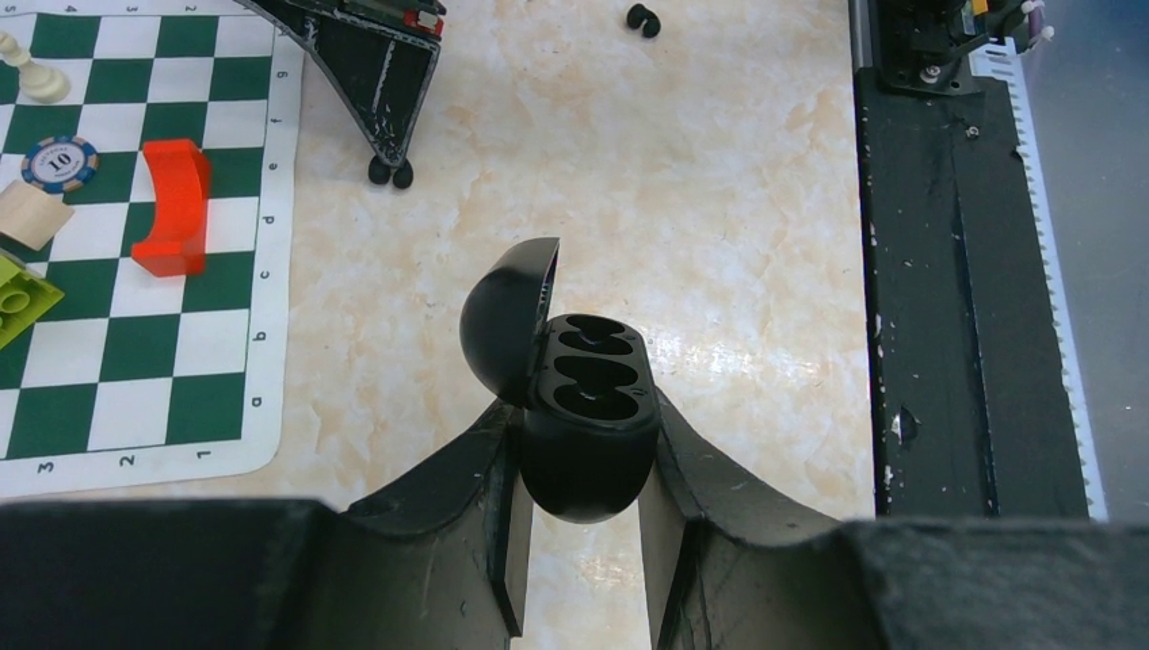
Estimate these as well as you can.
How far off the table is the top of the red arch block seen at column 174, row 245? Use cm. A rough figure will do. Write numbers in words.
three centimetres

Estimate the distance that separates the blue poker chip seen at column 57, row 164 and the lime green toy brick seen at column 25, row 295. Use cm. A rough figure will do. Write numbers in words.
nine centimetres

